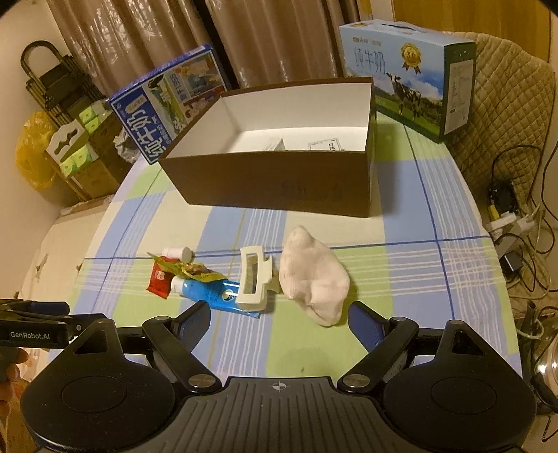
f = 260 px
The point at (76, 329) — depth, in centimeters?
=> 16 centimetres.
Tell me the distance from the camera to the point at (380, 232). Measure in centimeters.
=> 35 centimetres.
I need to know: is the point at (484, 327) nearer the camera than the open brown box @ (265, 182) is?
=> Yes.
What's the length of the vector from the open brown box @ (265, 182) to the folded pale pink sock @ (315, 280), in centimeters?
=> 17 centimetres.
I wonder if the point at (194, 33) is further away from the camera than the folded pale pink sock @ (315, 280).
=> Yes.
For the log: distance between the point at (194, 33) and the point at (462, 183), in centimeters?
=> 150 centimetres.
